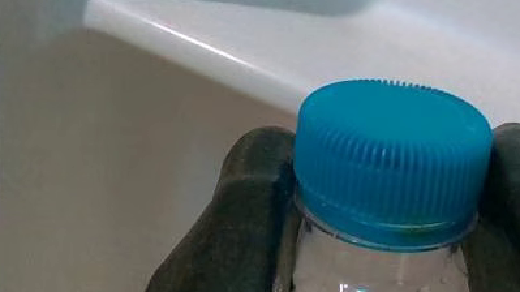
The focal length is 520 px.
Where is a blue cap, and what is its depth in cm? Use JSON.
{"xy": [391, 160], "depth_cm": 6.9}
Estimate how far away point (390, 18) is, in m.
0.183
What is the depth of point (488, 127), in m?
0.080
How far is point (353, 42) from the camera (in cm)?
16.5
